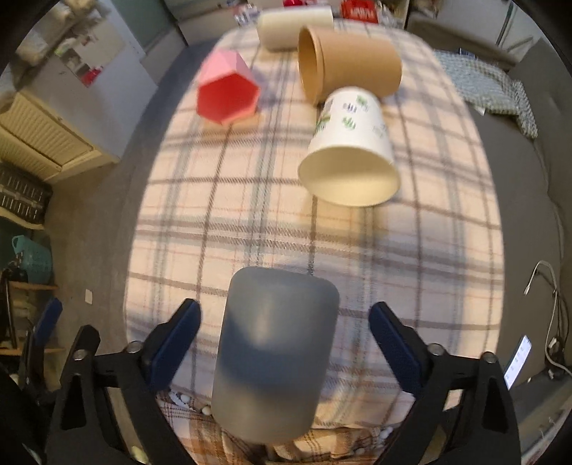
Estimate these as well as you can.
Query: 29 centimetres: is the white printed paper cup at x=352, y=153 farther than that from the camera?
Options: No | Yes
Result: No
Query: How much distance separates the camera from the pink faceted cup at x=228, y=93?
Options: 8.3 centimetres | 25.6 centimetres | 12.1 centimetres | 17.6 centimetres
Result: 17.6 centimetres
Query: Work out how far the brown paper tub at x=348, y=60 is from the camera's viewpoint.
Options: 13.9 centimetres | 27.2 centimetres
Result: 13.9 centimetres
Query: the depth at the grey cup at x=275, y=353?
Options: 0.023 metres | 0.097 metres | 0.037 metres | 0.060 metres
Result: 0.097 metres
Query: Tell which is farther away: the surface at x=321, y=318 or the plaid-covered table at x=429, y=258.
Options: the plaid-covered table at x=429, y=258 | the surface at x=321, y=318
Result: the plaid-covered table at x=429, y=258
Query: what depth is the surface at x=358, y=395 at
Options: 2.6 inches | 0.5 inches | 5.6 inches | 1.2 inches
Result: 5.6 inches
